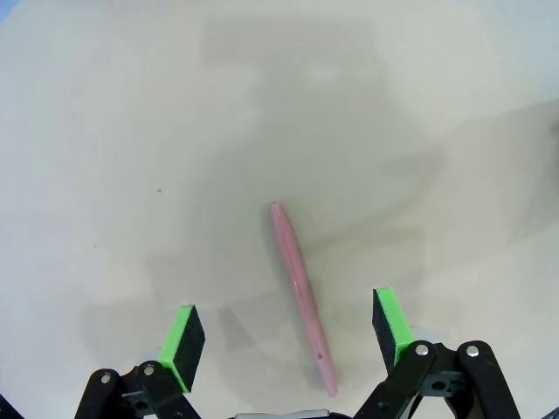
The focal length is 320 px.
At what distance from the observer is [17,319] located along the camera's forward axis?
0.202 metres

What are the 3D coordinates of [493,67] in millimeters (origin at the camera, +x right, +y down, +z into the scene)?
(114, -79, 128)

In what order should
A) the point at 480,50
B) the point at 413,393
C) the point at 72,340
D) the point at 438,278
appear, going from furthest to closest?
the point at 72,340, the point at 438,278, the point at 480,50, the point at 413,393

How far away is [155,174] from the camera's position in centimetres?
15.5

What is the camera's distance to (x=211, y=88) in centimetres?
14.0

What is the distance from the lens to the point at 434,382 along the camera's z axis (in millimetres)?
94

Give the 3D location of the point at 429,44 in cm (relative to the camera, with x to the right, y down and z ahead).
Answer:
(7.3, -8.5, 12.7)

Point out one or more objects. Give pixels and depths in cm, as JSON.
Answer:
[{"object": "reddish-brown pen", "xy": [301, 299], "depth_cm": 17.4}]

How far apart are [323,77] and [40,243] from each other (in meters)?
0.205

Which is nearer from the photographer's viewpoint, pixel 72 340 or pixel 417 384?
pixel 417 384

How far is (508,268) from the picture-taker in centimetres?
16.8

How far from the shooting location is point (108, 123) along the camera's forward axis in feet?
0.479

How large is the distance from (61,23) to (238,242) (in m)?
0.167

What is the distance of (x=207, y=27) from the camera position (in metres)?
0.129

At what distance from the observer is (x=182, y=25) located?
0.129 m

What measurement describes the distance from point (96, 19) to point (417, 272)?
0.230 metres

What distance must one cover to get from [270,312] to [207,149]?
99 millimetres

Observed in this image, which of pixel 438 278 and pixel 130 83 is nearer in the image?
pixel 130 83
